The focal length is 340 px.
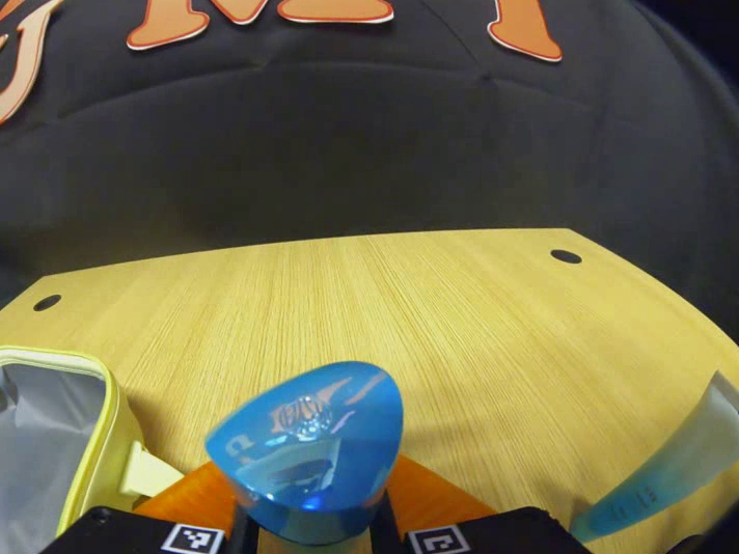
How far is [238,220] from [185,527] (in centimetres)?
47.6

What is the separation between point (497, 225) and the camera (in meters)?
0.56

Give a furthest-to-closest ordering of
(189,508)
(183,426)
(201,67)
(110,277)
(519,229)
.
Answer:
(519,229)
(110,277)
(201,67)
(183,426)
(189,508)

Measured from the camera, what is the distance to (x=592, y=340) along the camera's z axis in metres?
0.29

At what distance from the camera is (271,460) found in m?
0.07

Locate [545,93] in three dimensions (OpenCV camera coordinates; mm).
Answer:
(300, -338, 405)

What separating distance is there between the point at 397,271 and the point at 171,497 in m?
0.37

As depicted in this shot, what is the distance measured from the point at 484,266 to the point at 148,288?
0.46 meters

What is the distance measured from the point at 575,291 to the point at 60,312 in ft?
2.35

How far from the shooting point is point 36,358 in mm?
151

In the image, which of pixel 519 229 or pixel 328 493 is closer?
pixel 328 493

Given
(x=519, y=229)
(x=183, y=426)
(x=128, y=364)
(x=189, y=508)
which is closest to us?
(x=189, y=508)

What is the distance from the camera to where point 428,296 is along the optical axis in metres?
0.37

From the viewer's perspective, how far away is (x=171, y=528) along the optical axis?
50 mm

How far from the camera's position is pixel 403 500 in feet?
0.28

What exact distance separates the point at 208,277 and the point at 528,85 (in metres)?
0.60

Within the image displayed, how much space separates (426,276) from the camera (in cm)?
40.7

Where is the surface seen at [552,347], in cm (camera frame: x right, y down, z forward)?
(18.1, 7.1, 28.2)

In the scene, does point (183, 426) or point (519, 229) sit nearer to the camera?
point (183, 426)

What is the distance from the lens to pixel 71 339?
273 mm

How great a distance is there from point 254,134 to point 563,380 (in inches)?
18.90

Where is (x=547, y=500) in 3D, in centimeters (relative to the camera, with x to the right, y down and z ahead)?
(12.2, 15.1, 14.0)

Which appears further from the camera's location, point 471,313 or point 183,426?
point 471,313
